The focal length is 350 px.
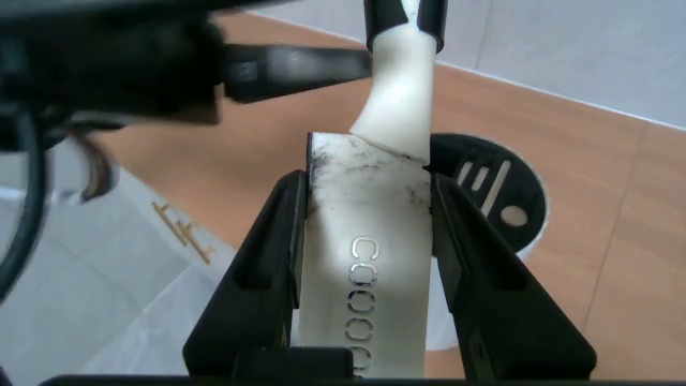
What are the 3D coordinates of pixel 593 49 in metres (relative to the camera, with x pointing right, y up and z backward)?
(0.434, 0.248, -0.588)

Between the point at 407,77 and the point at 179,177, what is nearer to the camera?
the point at 407,77

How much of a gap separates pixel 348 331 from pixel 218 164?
2.006 feet

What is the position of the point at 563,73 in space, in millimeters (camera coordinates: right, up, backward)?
(418, 226, -644)

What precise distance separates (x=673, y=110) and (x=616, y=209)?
0.732 feet

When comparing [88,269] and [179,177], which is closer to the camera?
[179,177]

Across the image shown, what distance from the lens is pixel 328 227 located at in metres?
0.13

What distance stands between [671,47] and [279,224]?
2.326ft

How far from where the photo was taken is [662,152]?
1.891 feet

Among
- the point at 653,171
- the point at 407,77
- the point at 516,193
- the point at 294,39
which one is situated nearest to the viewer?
the point at 407,77

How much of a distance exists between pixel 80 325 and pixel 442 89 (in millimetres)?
1303

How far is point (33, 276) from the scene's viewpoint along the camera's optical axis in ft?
3.13

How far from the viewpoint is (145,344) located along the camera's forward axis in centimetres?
126.5

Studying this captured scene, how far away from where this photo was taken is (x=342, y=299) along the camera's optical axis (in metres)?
0.12

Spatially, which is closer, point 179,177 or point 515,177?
point 515,177

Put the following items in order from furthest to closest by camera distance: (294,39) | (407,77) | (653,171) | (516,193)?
(294,39)
(653,171)
(516,193)
(407,77)

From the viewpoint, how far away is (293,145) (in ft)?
2.27

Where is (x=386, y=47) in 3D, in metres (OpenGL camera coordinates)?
(0.019, 0.060, -0.141)

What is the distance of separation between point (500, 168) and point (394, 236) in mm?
231

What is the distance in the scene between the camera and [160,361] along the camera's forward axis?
123.5 cm

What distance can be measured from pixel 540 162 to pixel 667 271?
22.7cm

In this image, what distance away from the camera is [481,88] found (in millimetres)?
738

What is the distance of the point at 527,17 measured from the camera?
621mm
